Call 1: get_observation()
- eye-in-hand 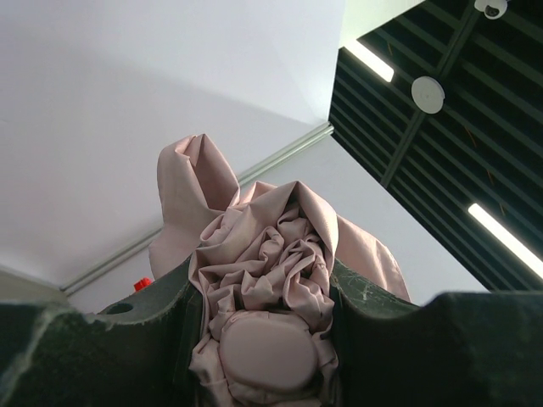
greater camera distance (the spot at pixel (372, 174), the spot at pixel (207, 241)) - the spot at pixel (372, 174)
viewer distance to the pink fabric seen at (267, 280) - 9.5 centimetres
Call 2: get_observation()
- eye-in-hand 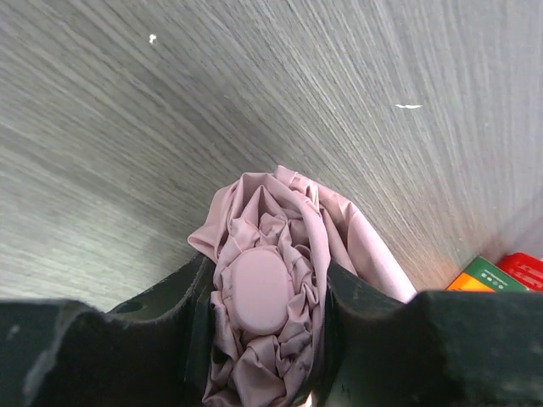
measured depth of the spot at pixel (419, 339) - 4.0 centimetres
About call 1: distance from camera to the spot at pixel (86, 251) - 85.4 centimetres
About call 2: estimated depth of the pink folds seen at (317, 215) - 10.1 centimetres
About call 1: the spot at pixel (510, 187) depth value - 192.5 centimetres
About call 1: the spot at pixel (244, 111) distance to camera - 81.9 centimetres
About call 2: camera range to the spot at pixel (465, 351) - 3.2 centimetres
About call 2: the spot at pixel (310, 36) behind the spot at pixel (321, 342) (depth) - 6.0 centimetres
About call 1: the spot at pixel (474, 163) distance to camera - 202.9 centimetres
